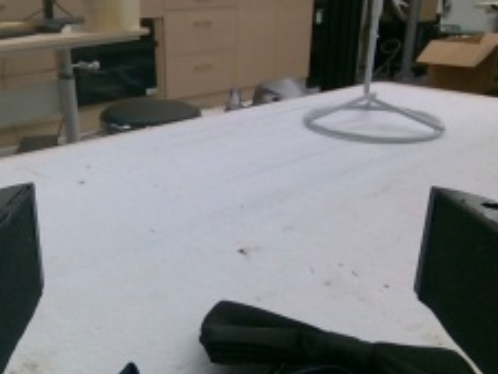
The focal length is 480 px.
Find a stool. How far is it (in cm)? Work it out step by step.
Location: (131, 116)
Endpoints: (100, 120), (187, 104)
Size in the image = sqrt((187 - 100)^2 + (120 - 104)^2) = 88 px
True size ≈ 28.9 cm
Distance from the camera = focal length * true size / size in the image = 480 * 28.9 / 88 = 157.6 cm
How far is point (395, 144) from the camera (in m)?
0.433
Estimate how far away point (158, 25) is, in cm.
287.2
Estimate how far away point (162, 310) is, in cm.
21.9
